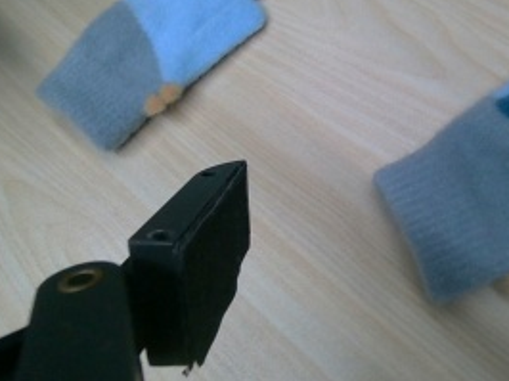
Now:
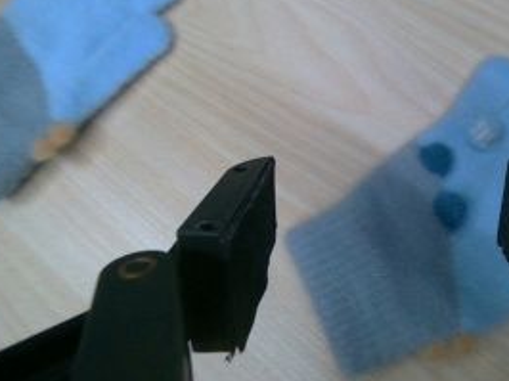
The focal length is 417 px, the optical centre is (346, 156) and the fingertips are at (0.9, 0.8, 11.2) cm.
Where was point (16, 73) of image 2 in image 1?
[132, 45]
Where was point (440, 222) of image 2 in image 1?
out of view
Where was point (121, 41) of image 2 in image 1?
[222, 20]
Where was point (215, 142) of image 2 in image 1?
[303, 103]
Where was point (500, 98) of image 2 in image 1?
out of view
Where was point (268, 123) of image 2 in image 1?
[352, 87]
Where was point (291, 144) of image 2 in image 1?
[374, 104]
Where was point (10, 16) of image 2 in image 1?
out of view
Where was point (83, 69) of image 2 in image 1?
[189, 42]
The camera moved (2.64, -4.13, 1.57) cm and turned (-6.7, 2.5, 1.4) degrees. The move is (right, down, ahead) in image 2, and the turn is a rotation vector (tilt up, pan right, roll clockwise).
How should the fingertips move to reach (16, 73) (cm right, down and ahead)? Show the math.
Match in image 1: (132, 45)
Lens distortion: small
Without the rotation = (132, 45) rotated by (6.7, -2.5, -1.4) degrees = (96, -7)
Parallax in x = 96 − 16 = 80 px
Pixels from centre = 96 − 346 = -250 px
Depth = (focal length × move right − pixels from centre × move ahead) / parallax = (417 × 2.64 − (-250) × 1.57) / 80 = (1100.88 − (-392.5)) / 80 = 1493.38 / 80 = 18.7 cm
Right of the camera ≈ -15.0 cm
Down from the camera ≈ -3.7 cm
From the fingertips = (right, down, depth) − fingertips = (-15.0, -3.7, 18.7) − (0.9, 0.8, 11.2) = (-15.9, -4.5, 7.5) cm
Would closing now pinch that exact spot? no
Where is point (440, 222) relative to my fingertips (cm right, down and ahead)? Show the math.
Match in image 1: out of view, so can't triangulate
Estimated depth ≈ 14.4 cm
Right of the camera = (x − centre x) × depth / focal length = (440 − 346) × 14.4 / 417 = 3.2 cm
Down from the camera = (y − centre y) × depth / focal length = (222 − 156) × 14.4 / 417 = 2.3 cm
From the fingertips = (right, down, depth) − fingertips = (3.2, 2.3, 14.4) − (0.9, 0.8, 11.2) = (2.3, 1.5, 3.2) cm
Would closing now pinch that exact spot? no
